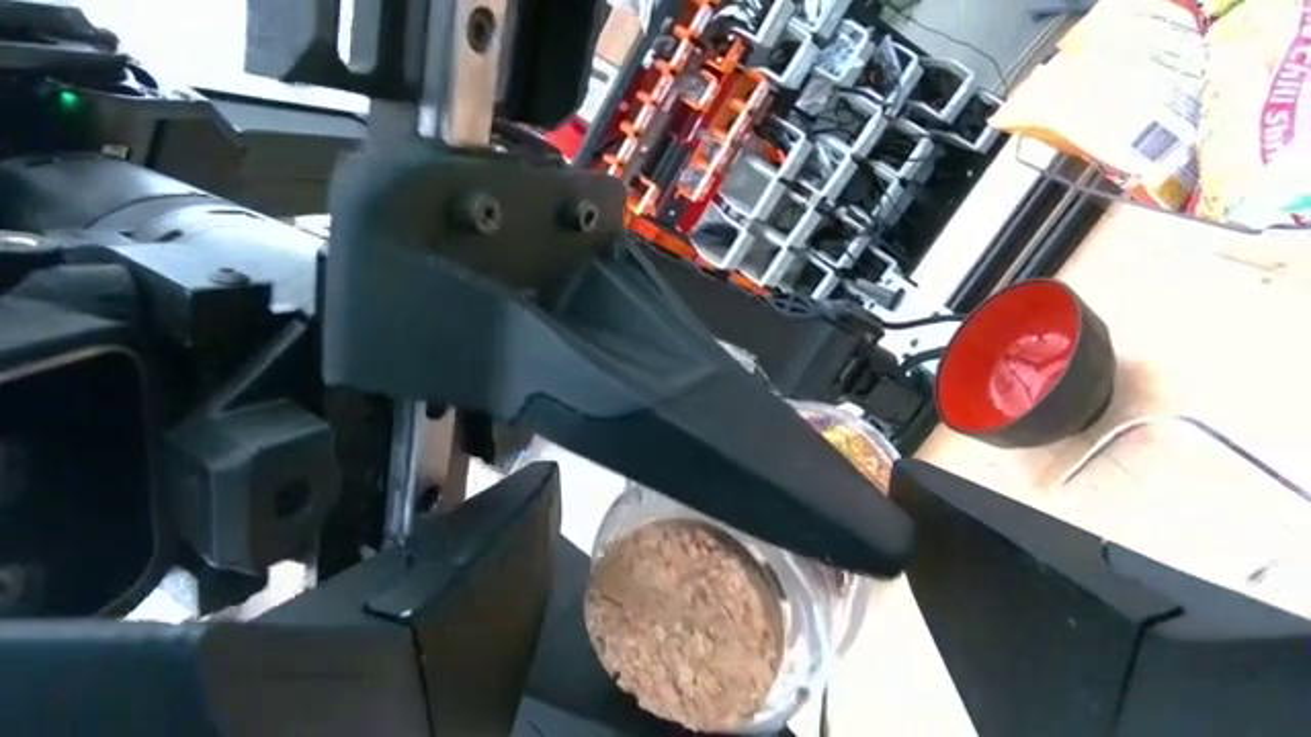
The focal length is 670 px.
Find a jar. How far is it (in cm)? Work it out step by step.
Location: (662, 549)
Edge pixels: (592, 576), (829, 674)
Size in the image = √((829 − 592)² + (674 − 576)²) = 256 px
Physical size ≈ 3.5 cm
Distance from the camera = focal length × physical size / size in the image = 670 × 3.5 / 256 = 9.2 cm
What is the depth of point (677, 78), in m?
1.983
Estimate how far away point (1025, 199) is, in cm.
55.2
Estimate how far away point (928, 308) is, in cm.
59.9
